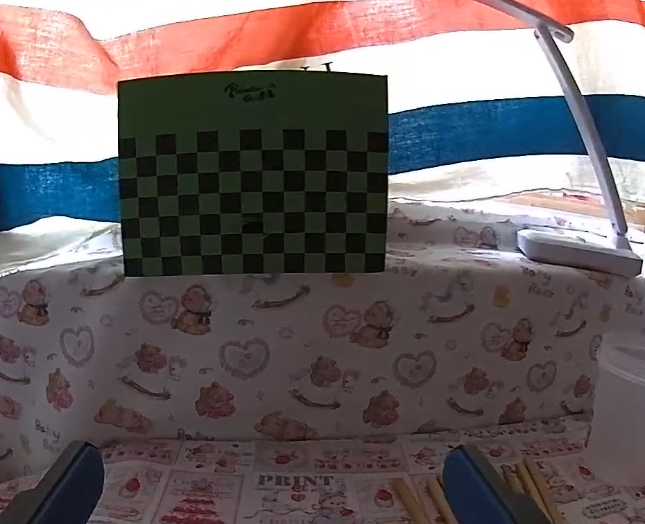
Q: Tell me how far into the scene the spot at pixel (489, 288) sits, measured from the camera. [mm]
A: 326
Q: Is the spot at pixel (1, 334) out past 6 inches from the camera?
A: yep
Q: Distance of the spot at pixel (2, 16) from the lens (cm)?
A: 23.1
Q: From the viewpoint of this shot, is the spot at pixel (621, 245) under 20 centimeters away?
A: nope
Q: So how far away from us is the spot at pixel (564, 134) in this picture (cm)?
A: 40.7
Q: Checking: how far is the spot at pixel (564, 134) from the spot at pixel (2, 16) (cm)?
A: 54.9
